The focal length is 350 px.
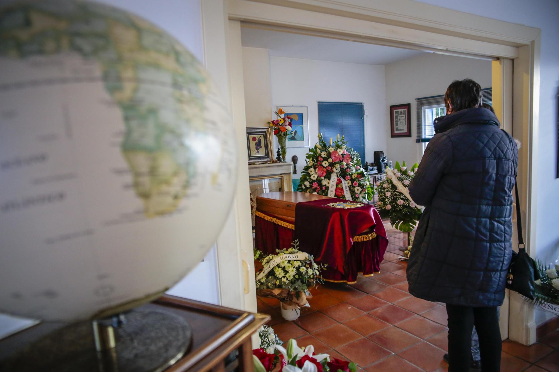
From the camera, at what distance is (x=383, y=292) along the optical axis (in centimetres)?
363

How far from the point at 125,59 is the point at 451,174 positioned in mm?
1697

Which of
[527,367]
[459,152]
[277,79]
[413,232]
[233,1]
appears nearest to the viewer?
[233,1]

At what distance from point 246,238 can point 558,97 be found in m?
2.82

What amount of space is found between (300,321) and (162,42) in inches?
120

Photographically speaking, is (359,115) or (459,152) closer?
(459,152)

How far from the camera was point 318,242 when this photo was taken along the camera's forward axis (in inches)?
137

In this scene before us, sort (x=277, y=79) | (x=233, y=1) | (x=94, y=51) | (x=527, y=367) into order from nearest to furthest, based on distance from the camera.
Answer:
1. (x=94, y=51)
2. (x=233, y=1)
3. (x=527, y=367)
4. (x=277, y=79)

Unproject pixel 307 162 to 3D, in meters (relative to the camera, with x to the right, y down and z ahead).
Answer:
(0.39, -0.32, 4.85)

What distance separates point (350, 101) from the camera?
8078 millimetres

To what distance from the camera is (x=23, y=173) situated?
0.32 meters

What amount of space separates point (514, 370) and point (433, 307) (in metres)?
0.93

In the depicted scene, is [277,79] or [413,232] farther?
[277,79]

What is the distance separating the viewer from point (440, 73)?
7.24m

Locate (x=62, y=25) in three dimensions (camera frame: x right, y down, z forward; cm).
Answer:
(-22, -16, 36)

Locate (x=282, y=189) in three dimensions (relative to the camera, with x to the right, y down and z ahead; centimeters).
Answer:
(5, 7, 658)

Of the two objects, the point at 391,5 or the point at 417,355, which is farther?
the point at 417,355

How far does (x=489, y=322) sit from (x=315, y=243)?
1821mm

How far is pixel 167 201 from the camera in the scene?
1.27 feet

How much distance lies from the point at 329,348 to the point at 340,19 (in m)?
2.22

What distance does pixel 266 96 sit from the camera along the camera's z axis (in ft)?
22.0

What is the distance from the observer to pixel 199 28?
4.03 feet

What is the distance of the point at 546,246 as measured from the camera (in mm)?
2832
